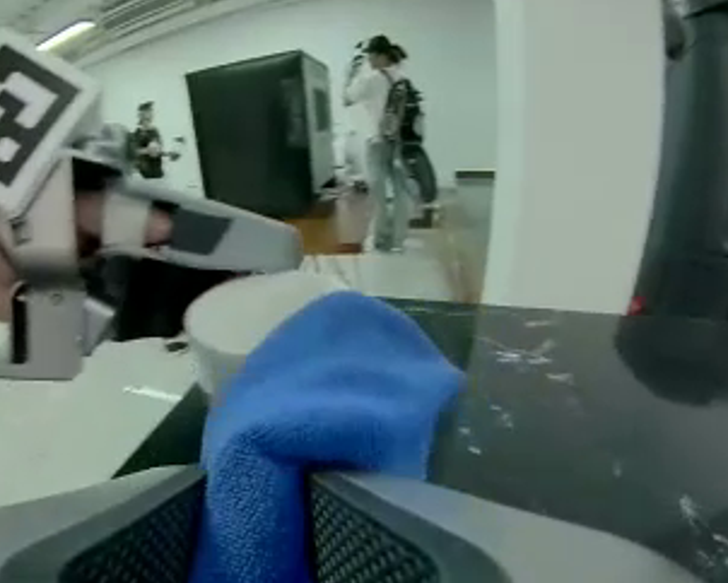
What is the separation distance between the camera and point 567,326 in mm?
299

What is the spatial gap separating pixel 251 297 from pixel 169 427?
0.110 metres

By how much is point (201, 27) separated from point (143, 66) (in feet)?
3.299

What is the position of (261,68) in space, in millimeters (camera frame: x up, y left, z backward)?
(633, 259, -902)

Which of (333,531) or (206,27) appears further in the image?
(206,27)

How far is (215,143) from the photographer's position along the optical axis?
100.3 centimetres

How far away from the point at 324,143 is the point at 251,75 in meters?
0.331

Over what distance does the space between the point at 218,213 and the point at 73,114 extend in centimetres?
7.7

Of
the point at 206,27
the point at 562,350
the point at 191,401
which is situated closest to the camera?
the point at 191,401

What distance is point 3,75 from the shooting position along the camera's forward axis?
3.51 inches

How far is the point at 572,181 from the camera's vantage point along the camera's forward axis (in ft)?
1.913

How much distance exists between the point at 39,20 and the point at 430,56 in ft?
14.325

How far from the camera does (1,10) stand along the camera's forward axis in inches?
78.12

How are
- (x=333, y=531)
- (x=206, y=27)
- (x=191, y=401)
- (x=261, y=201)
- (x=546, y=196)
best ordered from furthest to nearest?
(x=206, y=27) > (x=261, y=201) > (x=546, y=196) > (x=191, y=401) > (x=333, y=531)

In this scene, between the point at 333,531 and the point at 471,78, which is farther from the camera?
the point at 471,78

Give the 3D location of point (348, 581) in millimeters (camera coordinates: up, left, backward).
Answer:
(-71, 0, -77)

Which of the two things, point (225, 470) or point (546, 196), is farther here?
point (546, 196)

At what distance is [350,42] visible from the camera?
11.900 ft

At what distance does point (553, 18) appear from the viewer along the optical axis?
478 millimetres

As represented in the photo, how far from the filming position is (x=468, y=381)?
24.4 centimetres

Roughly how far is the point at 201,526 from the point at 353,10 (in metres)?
4.591

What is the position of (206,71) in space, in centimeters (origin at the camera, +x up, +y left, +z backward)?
(66.4, 43.4, -90.7)

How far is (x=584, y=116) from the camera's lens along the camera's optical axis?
535 millimetres
